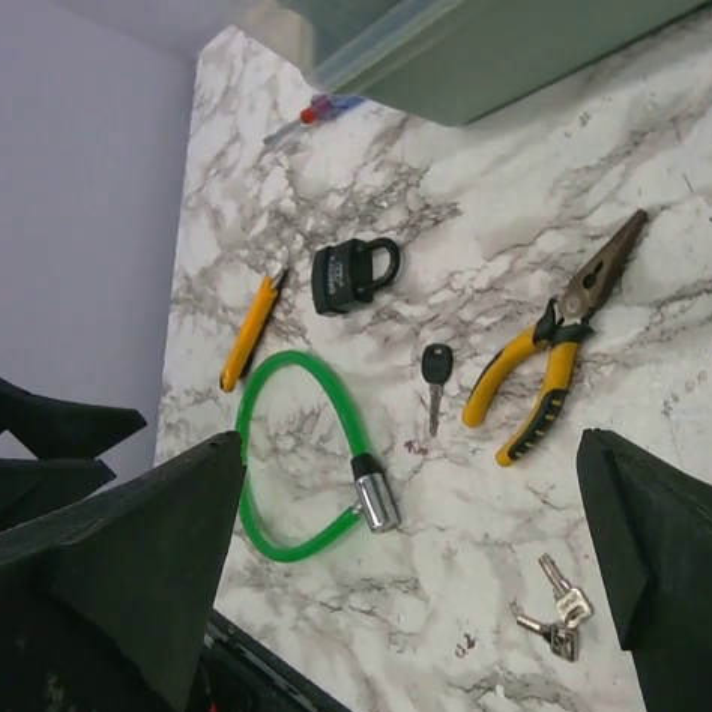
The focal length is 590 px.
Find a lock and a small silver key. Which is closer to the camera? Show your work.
Lock: at (344, 286), depth ~ 46.3 cm
Small silver key: at (564, 639), depth ~ 32.1 cm
Compare the depths: 32.1 < 46.3
Closer: small silver key
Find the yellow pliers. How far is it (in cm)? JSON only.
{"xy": [561, 329], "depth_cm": 32.8}
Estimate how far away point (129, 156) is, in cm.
81.6
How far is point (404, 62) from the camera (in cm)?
32.6
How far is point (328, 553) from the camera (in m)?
0.488
